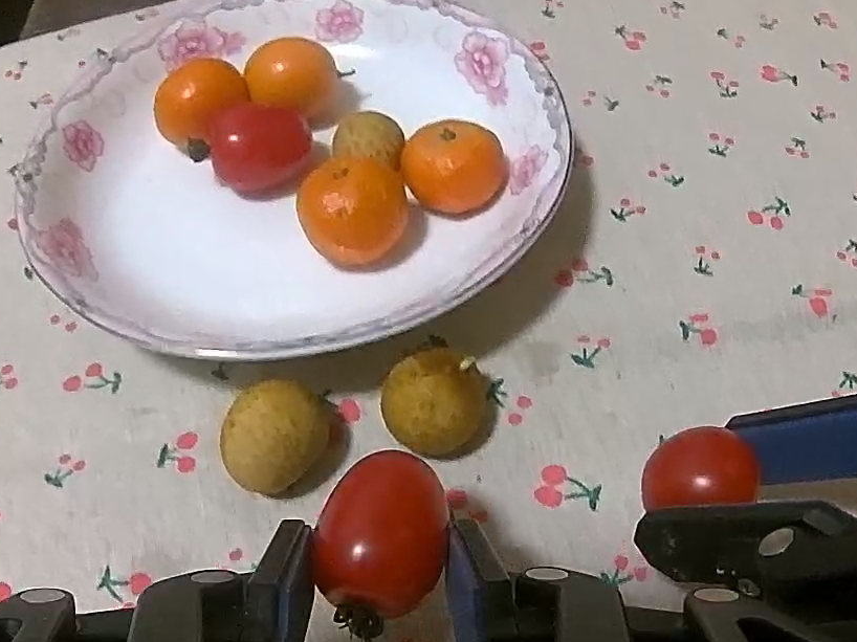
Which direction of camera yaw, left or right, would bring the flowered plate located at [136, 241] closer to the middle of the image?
left

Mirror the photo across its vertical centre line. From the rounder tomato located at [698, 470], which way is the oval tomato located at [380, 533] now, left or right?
right

